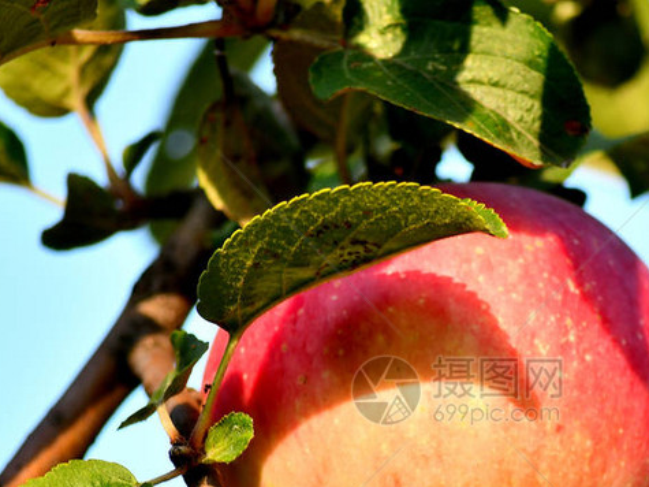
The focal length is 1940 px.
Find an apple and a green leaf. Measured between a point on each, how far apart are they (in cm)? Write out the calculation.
Apple: pixel (463, 438), depth: about 30.1 cm
Green leaf: pixel (325, 242), depth: about 28.6 cm
Difference across the image: about 3.6 cm
Depth difference = 30.1 - 28.6 = 1.5 cm
Distance = sqrt(difference across the image^2 + depth difference^2) = sqrt(3.6^2 + 1.5^2) = 3.9 cm
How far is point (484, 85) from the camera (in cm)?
30.9
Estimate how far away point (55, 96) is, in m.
0.382
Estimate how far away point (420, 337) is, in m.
0.304
